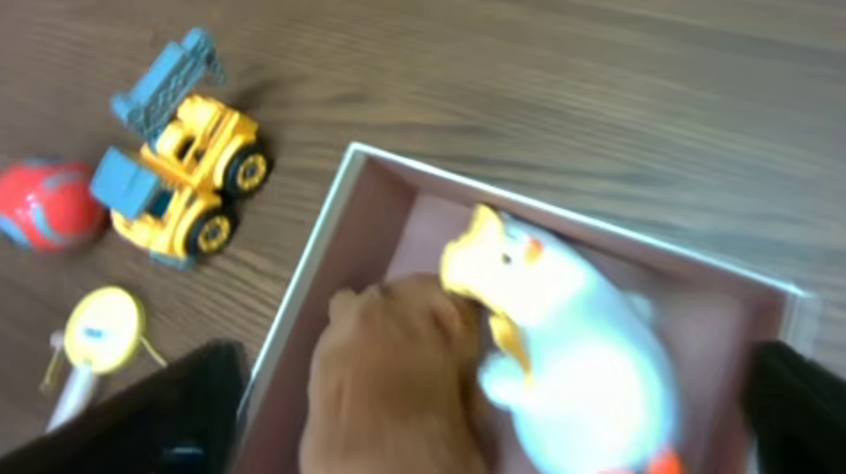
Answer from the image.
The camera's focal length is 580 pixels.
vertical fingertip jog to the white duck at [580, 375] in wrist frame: down by 10.3 cm
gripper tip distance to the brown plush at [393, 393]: 15.8 cm
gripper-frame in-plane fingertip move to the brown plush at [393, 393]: left by 3.8 cm; down by 11.3 cm
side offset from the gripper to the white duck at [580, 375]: right by 3.7 cm
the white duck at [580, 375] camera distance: 23.1 cm
